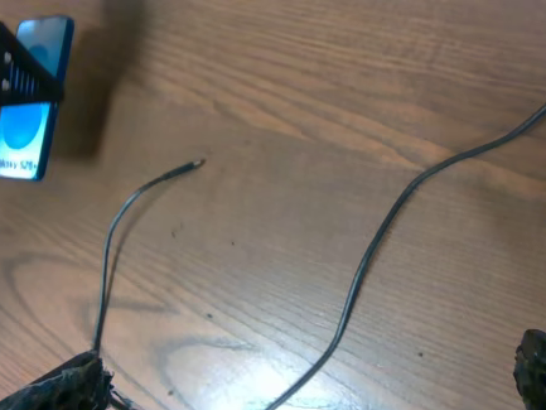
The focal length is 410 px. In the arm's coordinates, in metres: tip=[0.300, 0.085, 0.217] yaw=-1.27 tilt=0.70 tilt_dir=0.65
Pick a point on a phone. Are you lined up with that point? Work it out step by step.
Phone: at (25, 126)
Going straight down, the gripper lands at: (382, 337)
Offset right in the image ≈ -0.306 m
Offset up in the image ≈ 0.181 m
Image right, in the arm's axes = (cos(yaw), sin(yaw)) = (cos(-1.27), sin(-1.27)) = (0.296, -0.955)
Image up, in the arm's axes = (-sin(yaw), cos(yaw)) = (0.955, 0.296)
Move = offset right * image right + offset up * image up = -0.306 * (0.296, -0.955) + 0.181 * (0.955, 0.296) = (0.082, 0.346) m
Goal = tip + move = (0.300, 0.085) + (0.082, 0.346) = (0.382, 0.431) m
Distance to move = sqrt(0.082^2 + 0.346^2) = 0.356 m
Lined up (within 0.02 m)? 0.356 >= 0.02, so no
